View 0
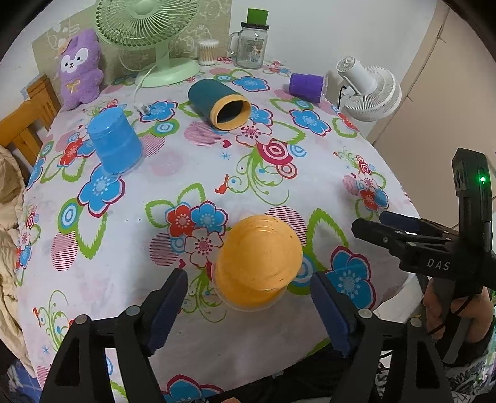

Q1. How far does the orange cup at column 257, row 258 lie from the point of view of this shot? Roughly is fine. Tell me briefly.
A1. Around 12 cm.

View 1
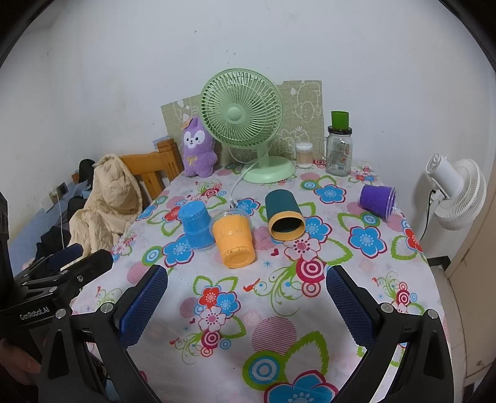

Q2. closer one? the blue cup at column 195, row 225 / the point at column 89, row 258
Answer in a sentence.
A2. The point at column 89, row 258 is closest.

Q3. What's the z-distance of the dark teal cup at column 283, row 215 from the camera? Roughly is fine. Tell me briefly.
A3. About 32 cm.

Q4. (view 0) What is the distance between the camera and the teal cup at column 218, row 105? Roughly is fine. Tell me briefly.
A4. 25 cm from the camera.

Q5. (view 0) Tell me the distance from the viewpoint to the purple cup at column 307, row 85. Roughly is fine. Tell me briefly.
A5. Around 35 cm.

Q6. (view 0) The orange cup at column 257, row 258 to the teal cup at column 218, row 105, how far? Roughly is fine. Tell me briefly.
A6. Best guess: 22 cm.

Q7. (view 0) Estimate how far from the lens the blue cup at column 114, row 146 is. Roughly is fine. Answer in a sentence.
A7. The camera is 20 cm from the blue cup at column 114, row 146.

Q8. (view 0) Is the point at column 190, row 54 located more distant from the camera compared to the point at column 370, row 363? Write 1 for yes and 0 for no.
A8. 1

